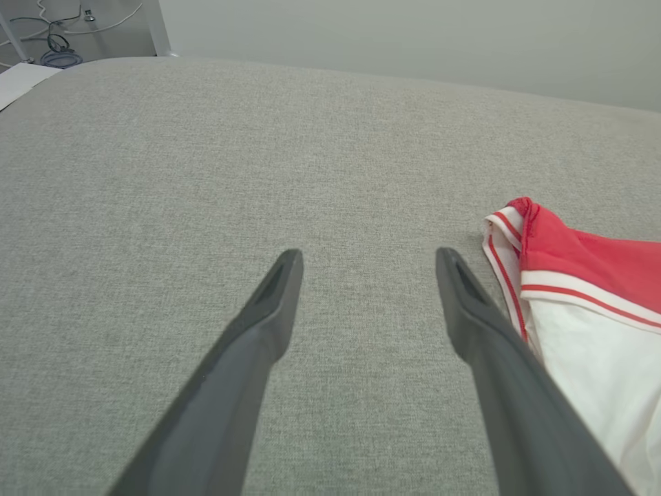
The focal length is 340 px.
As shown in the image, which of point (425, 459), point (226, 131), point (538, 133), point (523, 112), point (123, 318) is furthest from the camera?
point (523, 112)

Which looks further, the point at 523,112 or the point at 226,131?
the point at 523,112

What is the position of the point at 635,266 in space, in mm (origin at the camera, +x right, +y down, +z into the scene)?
(218, 13, 221)

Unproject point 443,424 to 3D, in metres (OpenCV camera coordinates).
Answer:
(0.060, 0.094, 0.177)

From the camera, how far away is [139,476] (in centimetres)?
5.2

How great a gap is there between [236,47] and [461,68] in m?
0.419

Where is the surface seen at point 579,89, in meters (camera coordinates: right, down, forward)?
(0.498, -0.318, 0.616)

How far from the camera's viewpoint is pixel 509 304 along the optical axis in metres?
0.208

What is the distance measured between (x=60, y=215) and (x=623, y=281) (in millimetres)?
386

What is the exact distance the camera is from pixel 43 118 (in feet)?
1.012

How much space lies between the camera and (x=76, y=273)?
21.1cm

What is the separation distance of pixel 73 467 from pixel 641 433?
28.7cm

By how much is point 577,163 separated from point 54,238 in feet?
1.408

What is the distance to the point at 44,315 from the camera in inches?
7.69

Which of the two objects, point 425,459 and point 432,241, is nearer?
point 425,459

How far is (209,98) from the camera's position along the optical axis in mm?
328

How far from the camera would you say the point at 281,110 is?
0.318 m

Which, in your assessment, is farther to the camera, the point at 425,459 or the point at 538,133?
the point at 538,133

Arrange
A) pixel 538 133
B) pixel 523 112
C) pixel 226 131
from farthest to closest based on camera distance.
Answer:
pixel 523 112 > pixel 538 133 > pixel 226 131

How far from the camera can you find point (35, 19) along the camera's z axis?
1228 millimetres

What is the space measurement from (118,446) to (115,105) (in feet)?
0.957

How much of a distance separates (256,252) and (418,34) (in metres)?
0.546

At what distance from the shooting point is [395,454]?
0.555 ft
